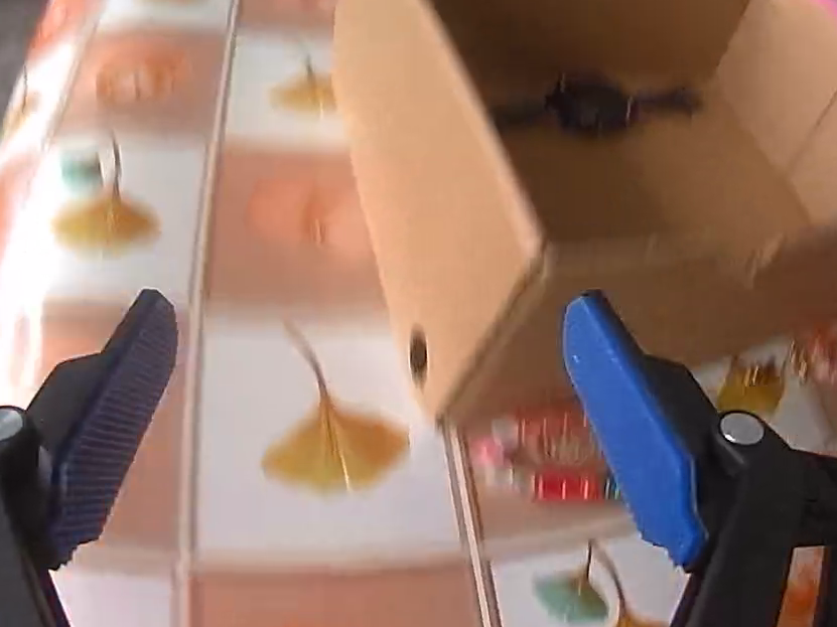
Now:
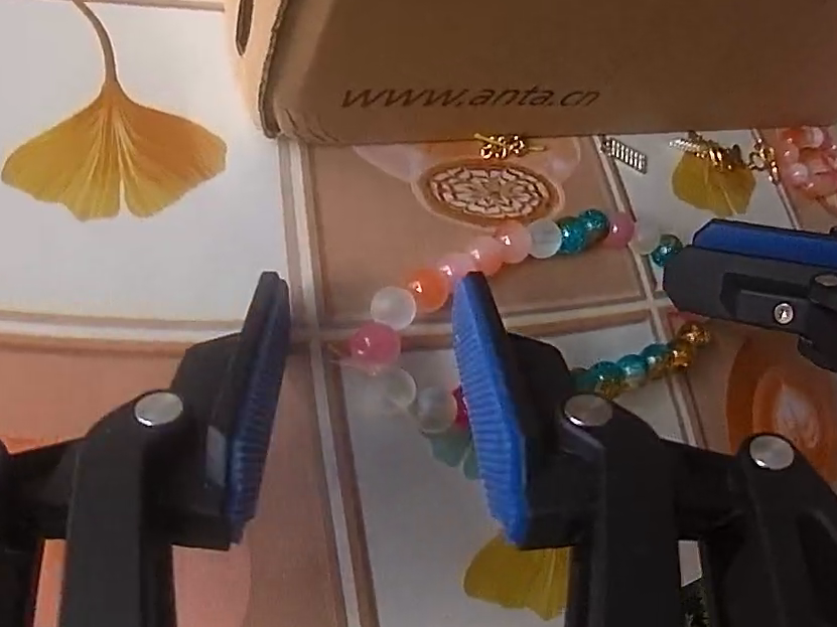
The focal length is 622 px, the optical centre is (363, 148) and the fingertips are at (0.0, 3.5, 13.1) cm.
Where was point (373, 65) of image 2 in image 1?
[509, 397]
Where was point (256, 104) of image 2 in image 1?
[432, 415]
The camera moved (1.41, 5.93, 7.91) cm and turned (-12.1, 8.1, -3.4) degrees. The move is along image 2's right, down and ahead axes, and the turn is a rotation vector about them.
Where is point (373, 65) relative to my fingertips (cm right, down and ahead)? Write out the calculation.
Match in image 1: (509, 397)
Lens distortion: too large to triangulate
Depth by eye ~ 12.9 cm
Right of the camera = (x - centre x) * depth / focal length = (373 - 363) * 12.9 / 622 = 0.2 cm
Down from the camera = (y - centre y) * depth / focal length = (65 - 148) * 12.9 / 622 = -1.7 cm
Offset = (right, down, depth) - fingertips = (0.2, -1.7, 12.9) - (0.0, 3.5, 13.1) = (0.2, -5.2, -0.2) cm
Between the fingers? no
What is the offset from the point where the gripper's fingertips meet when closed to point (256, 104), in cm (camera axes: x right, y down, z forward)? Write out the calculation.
Match in image 1: (432, 415)
Lens distortion: too large to triangulate
Depth by eye ~ 13.6 cm
Right of the camera = (x - centre x) * depth / focal length = (256 - 363) * 13.6 / 622 = -2.3 cm
Down from the camera = (y - centre y) * depth / focal length = (104 - 148) * 13.6 / 622 = -1.0 cm
Offset = (right, down, depth) - fingertips = (-2.3, -1.0, 13.6) - (0.0, 3.5, 13.1) = (-2.3, -4.5, 0.5) cm
Between the fingers? no
